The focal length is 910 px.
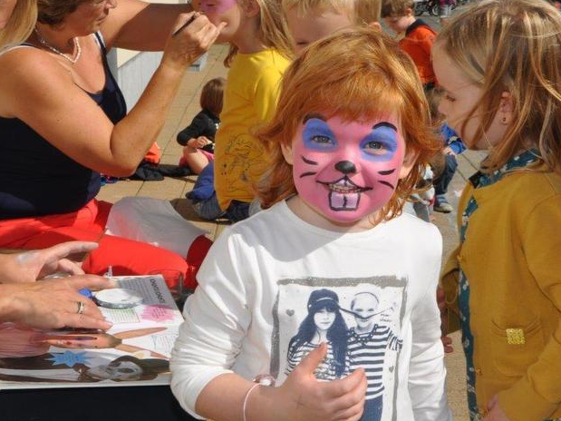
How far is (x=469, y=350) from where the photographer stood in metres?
2.32

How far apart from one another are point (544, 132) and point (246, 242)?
2.65 ft

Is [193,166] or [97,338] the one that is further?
[193,166]

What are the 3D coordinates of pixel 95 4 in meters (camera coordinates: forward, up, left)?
(2.96, 0.68, 0.61)

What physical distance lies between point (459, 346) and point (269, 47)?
1584mm

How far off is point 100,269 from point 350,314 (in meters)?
1.14

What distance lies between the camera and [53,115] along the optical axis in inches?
108

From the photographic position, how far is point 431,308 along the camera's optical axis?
1.84 meters

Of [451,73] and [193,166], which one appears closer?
[451,73]

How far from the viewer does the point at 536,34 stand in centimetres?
210

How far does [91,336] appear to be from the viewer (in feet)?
6.81

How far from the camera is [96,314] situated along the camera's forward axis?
7.01ft

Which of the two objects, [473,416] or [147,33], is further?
[147,33]

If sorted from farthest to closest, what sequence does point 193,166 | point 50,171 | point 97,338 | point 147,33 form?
1. point 193,166
2. point 147,33
3. point 50,171
4. point 97,338

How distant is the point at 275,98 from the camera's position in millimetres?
3279

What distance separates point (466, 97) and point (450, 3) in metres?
22.4

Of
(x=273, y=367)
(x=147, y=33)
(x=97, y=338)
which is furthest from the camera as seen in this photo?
(x=147, y=33)

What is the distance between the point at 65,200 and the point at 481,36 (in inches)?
58.2

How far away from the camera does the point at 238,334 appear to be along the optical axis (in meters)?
1.67

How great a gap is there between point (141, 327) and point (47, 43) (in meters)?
1.29

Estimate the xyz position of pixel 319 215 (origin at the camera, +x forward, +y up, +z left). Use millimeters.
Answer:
(1733, -9, -73)

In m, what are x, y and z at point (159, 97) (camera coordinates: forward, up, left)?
(2.79, 0.35, 0.37)

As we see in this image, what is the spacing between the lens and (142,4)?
3.63 meters
